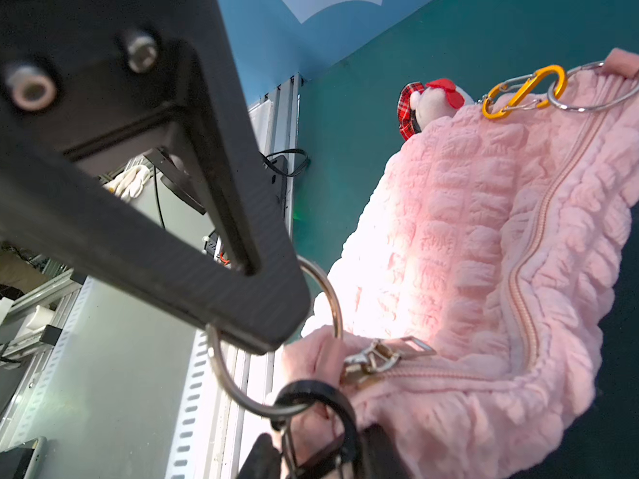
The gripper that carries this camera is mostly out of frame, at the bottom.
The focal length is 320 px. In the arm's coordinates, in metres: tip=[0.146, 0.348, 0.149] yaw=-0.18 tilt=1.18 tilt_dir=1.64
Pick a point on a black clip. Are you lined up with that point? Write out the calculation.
Black clip: pixel (313, 386)
Going straight down, the gripper lands at: (324, 460)
Offset right in the picture ≈ 0.008 m, ignoring height (the point only appears left of the landing spot because of the viewpoint)
Offset up in the picture ≈ 0.012 m
Picture right, in the arm's axes = (cos(yaw), sin(yaw)) = (cos(-0.18), sin(-0.18)) = (0.984, -0.179)
Picture up, in the arm's axes = (-sin(yaw), cos(yaw)) = (0.179, 0.984)
Move = offset right * picture right + offset up * picture up = 0.008 * (0.984, -0.179) + 0.012 * (0.179, 0.984) = (0.010, 0.010) m
Target = tip + move = (0.146, 0.348) + (0.010, 0.010) = (0.156, 0.358) m
Length of the move = sqrt(0.010^2 + 0.010^2) = 0.014 m
Lined up (within 0.02 m)? 0.014 < 0.02, so yes
